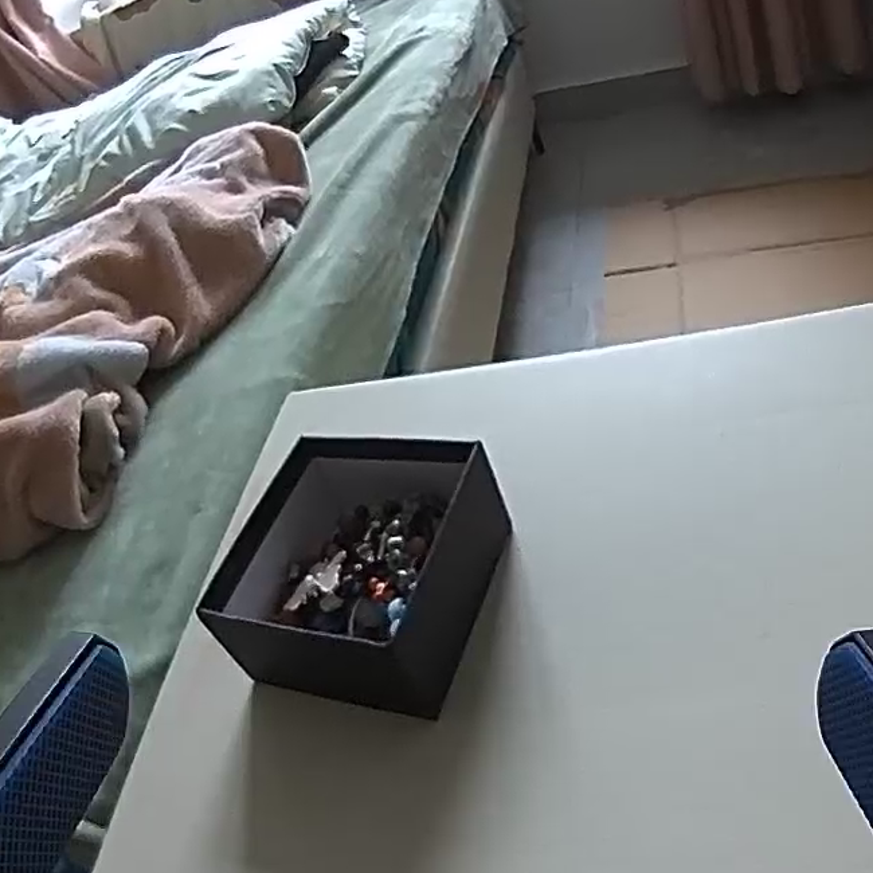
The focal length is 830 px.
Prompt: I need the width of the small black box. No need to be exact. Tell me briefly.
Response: Just about 12 cm.

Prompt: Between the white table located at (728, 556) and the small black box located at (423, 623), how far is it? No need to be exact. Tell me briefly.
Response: It's about 14 cm.

